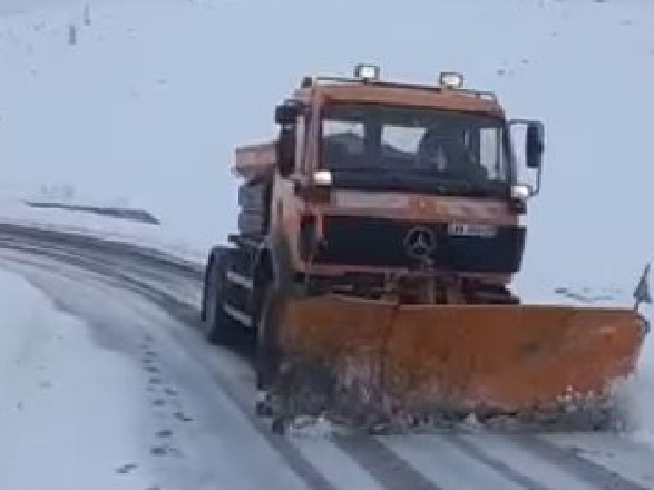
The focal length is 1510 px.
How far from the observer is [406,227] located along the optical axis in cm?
1096

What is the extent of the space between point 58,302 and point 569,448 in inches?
349

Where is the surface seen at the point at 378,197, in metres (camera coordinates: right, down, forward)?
(0.38, -0.35, 11.06)

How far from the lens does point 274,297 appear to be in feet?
36.4

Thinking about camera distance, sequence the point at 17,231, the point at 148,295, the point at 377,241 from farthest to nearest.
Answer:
the point at 17,231
the point at 148,295
the point at 377,241

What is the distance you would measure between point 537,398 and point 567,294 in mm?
9331

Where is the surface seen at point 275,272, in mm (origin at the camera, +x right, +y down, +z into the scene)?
(-403, 214, 11834)

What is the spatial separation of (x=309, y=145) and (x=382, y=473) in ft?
11.4

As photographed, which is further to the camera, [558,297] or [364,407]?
[558,297]

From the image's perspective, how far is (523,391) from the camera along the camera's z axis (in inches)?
408

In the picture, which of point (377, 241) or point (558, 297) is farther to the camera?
point (558, 297)

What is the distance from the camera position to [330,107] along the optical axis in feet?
37.9

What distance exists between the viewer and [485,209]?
11.2 meters

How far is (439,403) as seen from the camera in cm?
1025

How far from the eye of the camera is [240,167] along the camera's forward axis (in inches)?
593

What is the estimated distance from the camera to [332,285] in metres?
11.1

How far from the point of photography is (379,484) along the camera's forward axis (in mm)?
8415

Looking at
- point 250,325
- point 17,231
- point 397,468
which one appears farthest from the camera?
point 17,231

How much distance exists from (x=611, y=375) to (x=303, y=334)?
7.16 feet

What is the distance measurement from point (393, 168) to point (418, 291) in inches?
37.6

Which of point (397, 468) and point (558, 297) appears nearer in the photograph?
point (397, 468)

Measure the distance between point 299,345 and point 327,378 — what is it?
285 millimetres

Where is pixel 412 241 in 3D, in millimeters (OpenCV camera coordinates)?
(625, -28, 10987)
